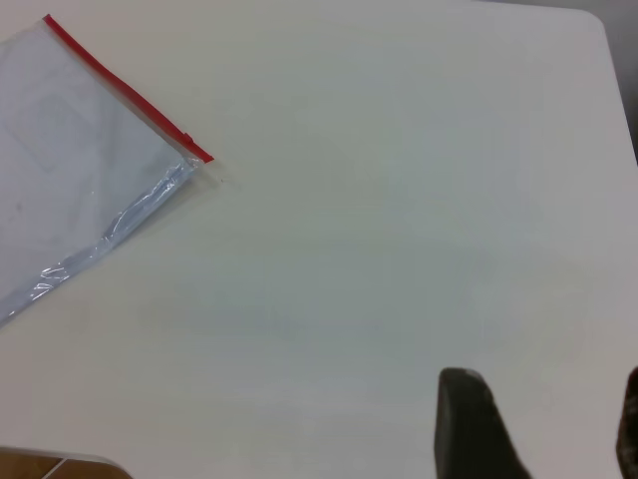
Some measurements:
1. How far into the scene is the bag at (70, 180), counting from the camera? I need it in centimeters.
around 58 cm
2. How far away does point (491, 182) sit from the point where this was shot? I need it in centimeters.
around 58 cm
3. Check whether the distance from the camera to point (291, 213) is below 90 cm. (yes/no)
yes
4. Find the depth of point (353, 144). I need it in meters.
around 0.61 m
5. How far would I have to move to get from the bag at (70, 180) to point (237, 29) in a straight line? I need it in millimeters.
around 261 mm
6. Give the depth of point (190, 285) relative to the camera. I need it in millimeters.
around 527 mm
